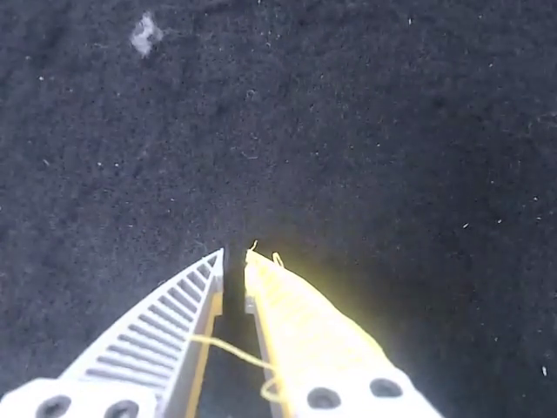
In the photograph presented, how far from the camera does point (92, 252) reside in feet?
0.436

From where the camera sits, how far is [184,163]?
13.6 cm

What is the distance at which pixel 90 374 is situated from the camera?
7.9 cm

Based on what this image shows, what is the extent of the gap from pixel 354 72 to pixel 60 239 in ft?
0.376

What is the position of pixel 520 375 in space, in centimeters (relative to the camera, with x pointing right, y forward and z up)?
(8.9, 13.8, -6.0)

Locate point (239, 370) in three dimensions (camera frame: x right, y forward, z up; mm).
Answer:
(-9, 134, -56)

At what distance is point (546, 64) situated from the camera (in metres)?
0.141

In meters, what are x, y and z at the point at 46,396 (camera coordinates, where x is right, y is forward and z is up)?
(-0.038, 0.069, -0.033)

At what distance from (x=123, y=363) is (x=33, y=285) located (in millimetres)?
69

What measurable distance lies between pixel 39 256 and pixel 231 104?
3.21 inches

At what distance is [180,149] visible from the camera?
13.6 cm

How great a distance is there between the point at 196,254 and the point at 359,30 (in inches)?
3.78

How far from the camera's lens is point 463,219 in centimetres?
13.9

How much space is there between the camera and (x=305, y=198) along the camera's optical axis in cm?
13.7

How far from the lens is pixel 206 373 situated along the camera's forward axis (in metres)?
0.133

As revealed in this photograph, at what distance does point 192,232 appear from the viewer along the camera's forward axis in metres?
0.135
